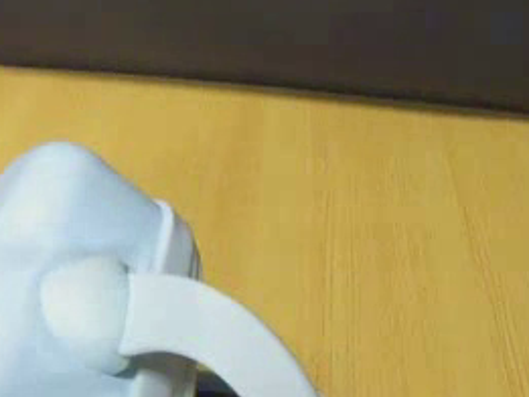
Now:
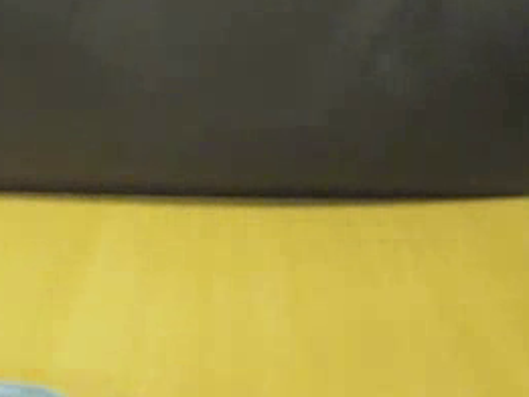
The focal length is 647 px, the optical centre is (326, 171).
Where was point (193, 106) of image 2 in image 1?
[372, 13]
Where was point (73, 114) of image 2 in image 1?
[244, 10]
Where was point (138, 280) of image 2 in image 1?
[316, 195]
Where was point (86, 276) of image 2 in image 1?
[262, 188]
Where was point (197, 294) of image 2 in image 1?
[375, 215]
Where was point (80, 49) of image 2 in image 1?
out of view
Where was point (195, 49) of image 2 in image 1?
out of view
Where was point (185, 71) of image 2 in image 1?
out of view
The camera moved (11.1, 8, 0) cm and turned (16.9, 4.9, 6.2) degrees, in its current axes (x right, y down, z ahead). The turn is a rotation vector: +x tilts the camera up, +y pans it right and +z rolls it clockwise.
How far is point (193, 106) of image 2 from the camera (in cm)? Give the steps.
Same point in image 1: (372, 13)
Lens distortion: too large to triangulate
Depth by eye ~ 61.2 cm
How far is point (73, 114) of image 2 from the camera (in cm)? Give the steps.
Same point in image 1: (244, 10)
Lens distortion: too large to triangulate
Depth by eye ~ 59.9 cm
